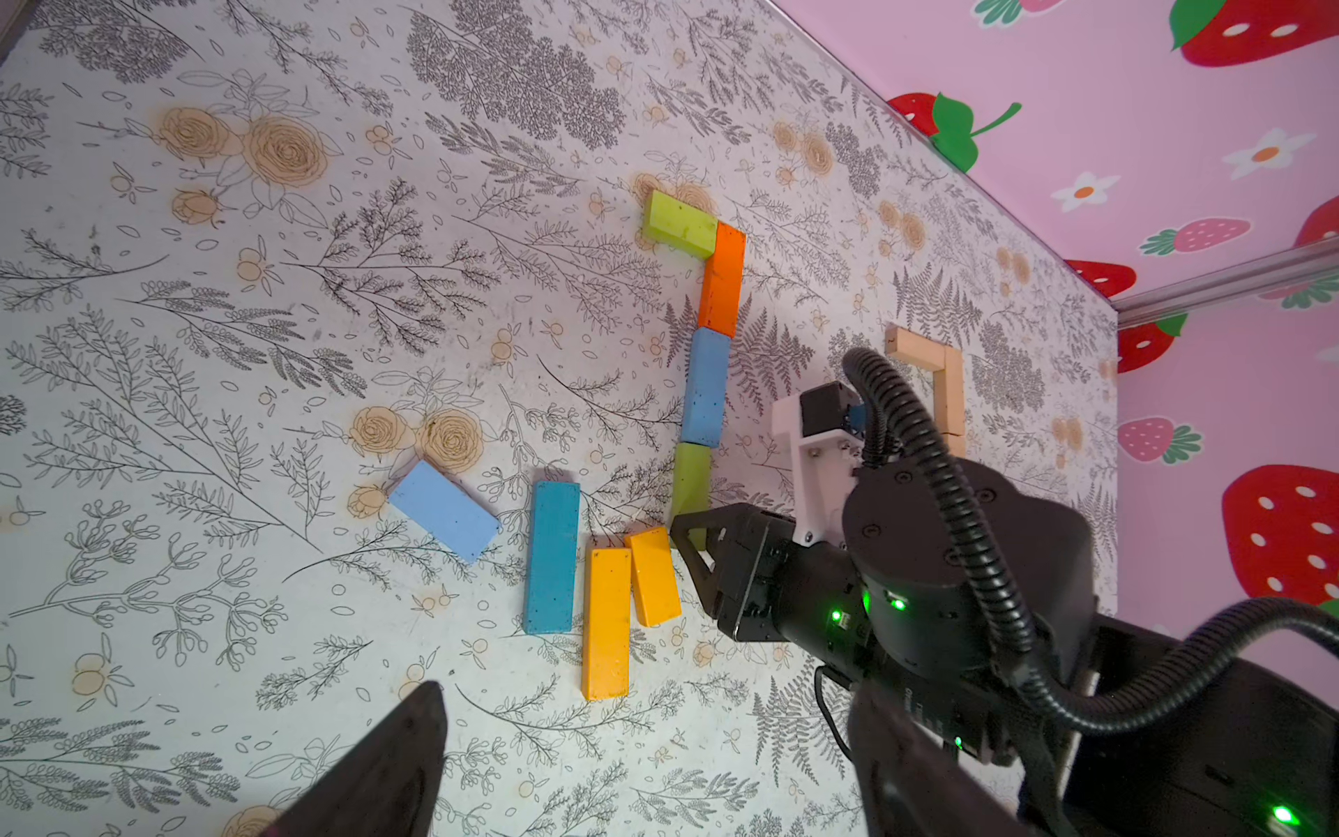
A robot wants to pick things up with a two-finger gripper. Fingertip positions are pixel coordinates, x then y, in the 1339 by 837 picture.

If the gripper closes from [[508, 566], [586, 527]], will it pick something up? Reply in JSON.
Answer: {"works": true}

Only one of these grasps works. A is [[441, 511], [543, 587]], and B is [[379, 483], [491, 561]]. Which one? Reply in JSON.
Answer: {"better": "B", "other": "finger_hits_object"}

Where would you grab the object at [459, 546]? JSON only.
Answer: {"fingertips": [[416, 548], [474, 477]]}

